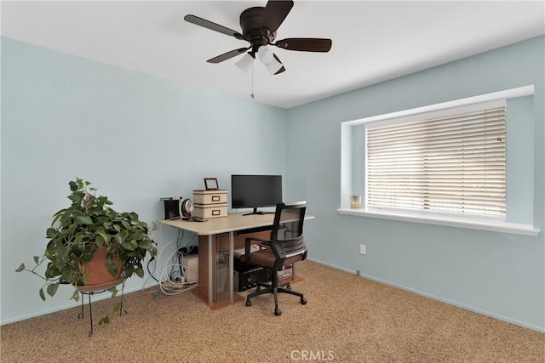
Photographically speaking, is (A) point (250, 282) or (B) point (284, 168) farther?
(B) point (284, 168)

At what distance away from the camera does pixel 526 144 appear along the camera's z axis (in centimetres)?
235

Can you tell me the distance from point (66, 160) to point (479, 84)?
156 inches

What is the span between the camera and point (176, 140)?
125 inches

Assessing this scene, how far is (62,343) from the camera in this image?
1.97 meters

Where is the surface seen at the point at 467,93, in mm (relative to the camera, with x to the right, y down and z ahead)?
(1871, -843, 2502)

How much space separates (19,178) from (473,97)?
165 inches

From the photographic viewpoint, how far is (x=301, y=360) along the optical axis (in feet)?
5.94

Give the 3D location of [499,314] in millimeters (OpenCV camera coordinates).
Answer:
(2048, 1206, 2348)

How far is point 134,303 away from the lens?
262 cm

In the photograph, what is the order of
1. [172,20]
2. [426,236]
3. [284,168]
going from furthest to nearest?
[284,168]
[426,236]
[172,20]

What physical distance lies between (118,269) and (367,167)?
10.4ft

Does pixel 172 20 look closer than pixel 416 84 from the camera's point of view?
Yes

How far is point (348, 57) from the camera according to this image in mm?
2520

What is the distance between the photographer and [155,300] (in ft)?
8.79

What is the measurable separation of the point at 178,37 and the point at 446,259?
3.30 meters

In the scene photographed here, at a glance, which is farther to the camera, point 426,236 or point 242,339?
point 426,236

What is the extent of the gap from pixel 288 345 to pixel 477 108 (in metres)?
2.87

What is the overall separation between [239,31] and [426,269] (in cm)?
298

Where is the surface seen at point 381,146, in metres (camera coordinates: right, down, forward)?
(1.46, -0.47, 3.51)

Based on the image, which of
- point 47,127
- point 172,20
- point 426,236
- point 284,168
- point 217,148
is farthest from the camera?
point 284,168

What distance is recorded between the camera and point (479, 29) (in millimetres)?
2039

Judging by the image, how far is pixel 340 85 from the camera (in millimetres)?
3293
